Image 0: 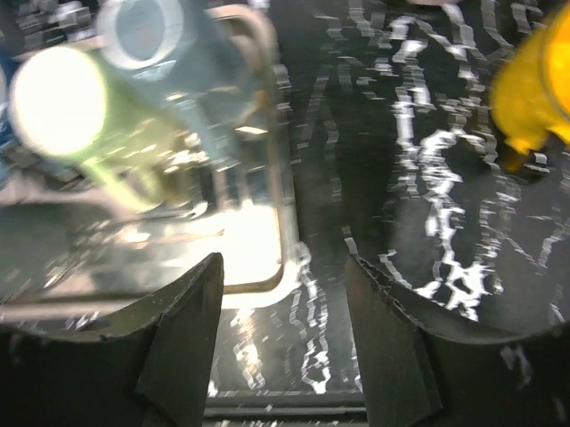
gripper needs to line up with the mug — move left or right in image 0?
left

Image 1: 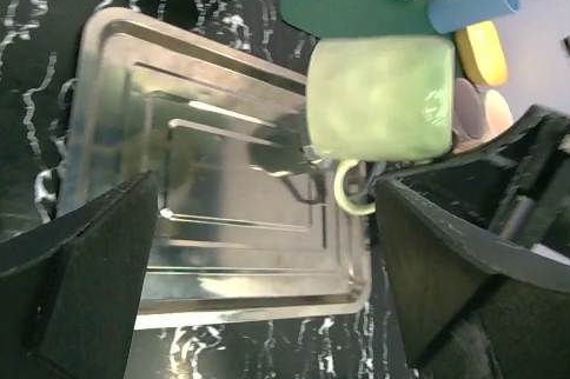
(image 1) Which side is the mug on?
right

